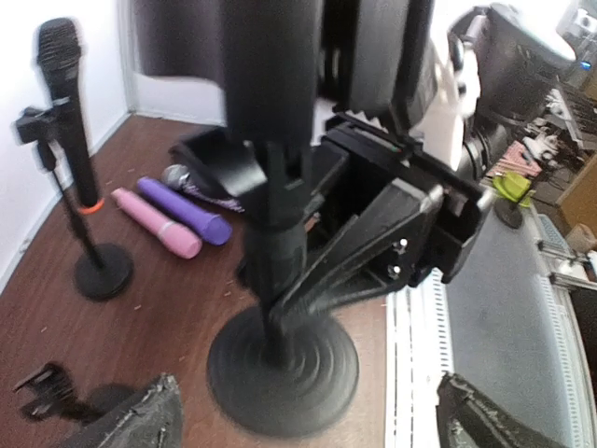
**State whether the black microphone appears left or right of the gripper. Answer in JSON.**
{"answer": "left"}

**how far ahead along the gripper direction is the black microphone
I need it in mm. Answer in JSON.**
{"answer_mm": 156}

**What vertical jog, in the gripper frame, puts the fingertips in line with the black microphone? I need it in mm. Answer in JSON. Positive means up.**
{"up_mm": 153}

